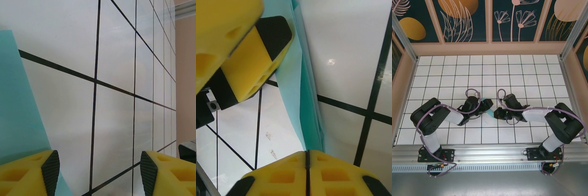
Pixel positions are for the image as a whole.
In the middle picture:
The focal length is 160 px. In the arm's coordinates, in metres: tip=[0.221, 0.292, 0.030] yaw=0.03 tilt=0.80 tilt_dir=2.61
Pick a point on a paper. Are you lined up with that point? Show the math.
Paper: pixel (304, 94)
Where the gripper would land, going straight down: (327, 149)
Offset right in the picture ≈ -0.014 m
Offset up in the picture ≈ 0.036 m
Picture right, in the arm's axes = (cos(yaw), sin(yaw)) = (cos(0.03), sin(0.03)) = (1.000, 0.030)
Picture up, in the arm's axes = (-sin(yaw), cos(yaw)) = (-0.030, 1.000)
Move = offset right × picture right + offset up × picture up = -0.014 × (1.000, 0.030) + 0.036 × (-0.030, 1.000) = (-0.015, 0.036) m
Goal = tip + move = (0.221, 0.292) + (-0.015, 0.036) = (0.206, 0.328) m
Distance to move = √((-0.015)² + 0.036²) = 0.039 m
Lined up (within 0.02 m)? 0.039 ≥ 0.02, so no
